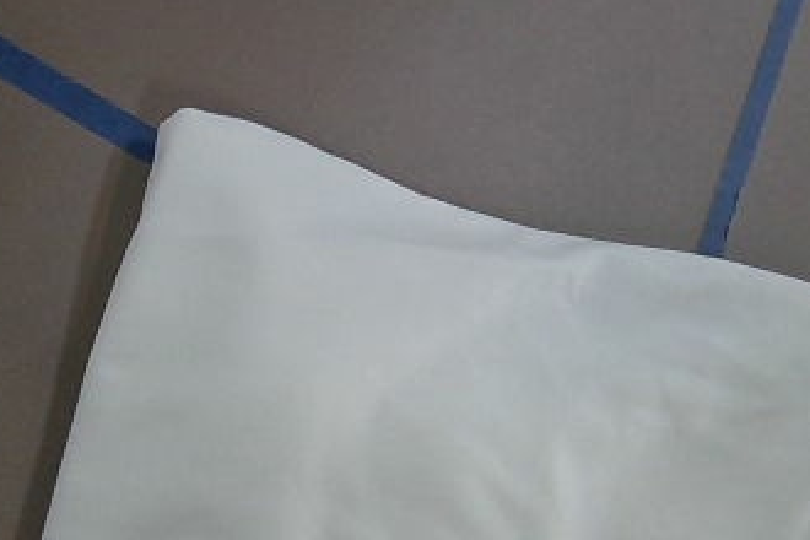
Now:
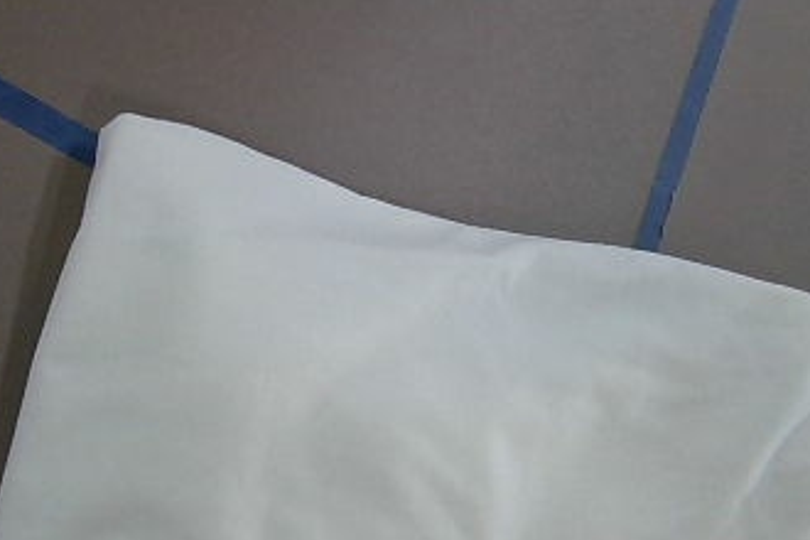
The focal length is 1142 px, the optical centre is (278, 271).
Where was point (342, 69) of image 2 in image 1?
[404, 66]
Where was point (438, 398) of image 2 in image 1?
[501, 407]
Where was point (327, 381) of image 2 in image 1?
[388, 387]
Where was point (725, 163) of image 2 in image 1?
[794, 167]
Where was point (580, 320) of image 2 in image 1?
[646, 327]
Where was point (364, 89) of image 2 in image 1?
[427, 86]
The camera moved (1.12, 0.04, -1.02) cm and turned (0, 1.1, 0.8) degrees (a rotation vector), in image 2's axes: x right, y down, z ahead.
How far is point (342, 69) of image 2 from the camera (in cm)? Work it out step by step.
Match in image 1: (404, 66)
Lens distortion: small
With the camera's turn undone = (404, 66) rotated by (0, -1.1, -0.8) degrees = (379, 65)
Shift in x = 379 − 342 = 37 px
Pixels from centre = 379 − 278 = 101 px
Depth = (focal length × move right − pixels from centre × move ahead) ÷ shift = (1142 × 1.12 − 101 × (-1.02)) ÷ 37 = (1279.04 − (-103.02)) ÷ 37 = 1382.06 ÷ 37 = 37.4 cm
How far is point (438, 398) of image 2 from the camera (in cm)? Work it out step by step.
Match in image 1: (501, 407)
Lens distortion: small
With the camera's turn undone = (501, 407) rotated by (0, -1.1, -0.8) degrees = (480, 404)
Shift in x = 480 − 438 = 42 px
Pixels from centre = 480 − 278 = 202 px
Depth = (focal length × move right − pixels from centre × move ahead) ÷ shift = (1142 × 1.12 − 202 × (-1.02)) ÷ 42 = (1279.04 − (-206.04)) ÷ 42 = 1485.08 ÷ 42 = 35.4 cm
